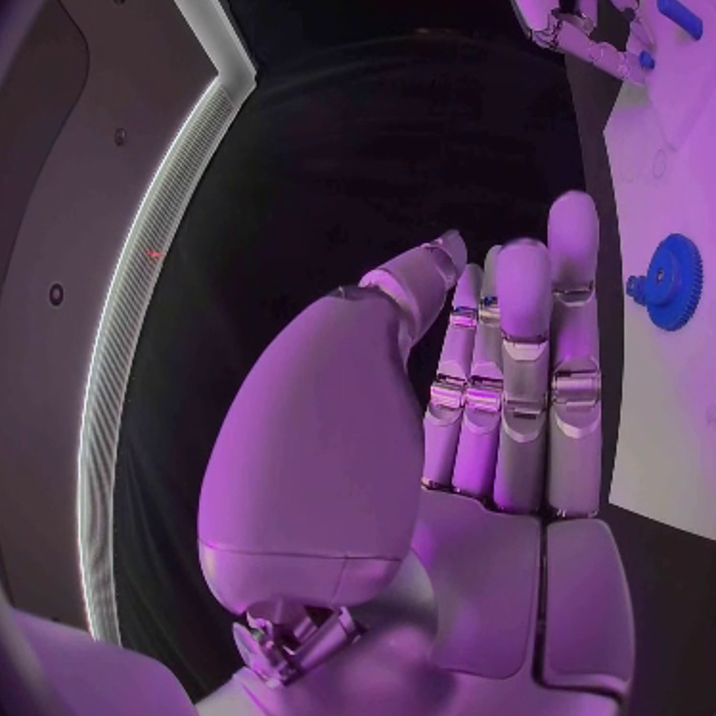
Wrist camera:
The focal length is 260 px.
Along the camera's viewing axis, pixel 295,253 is 27.1 inches out.
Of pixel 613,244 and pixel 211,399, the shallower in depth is pixel 613,244.
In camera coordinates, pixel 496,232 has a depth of 19.8 inches.
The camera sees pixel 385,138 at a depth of 26.0 inches.
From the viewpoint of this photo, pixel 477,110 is 22.0 inches away.
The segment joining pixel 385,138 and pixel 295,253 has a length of 15.0 inches.
